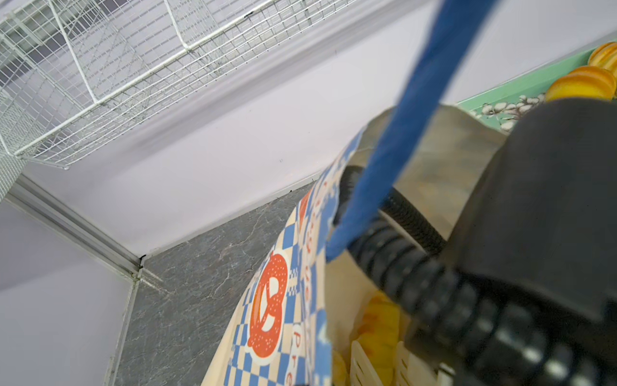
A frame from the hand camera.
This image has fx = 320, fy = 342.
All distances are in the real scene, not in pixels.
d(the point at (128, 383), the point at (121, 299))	0.210 m
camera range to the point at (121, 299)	0.654 m
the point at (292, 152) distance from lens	0.595 m
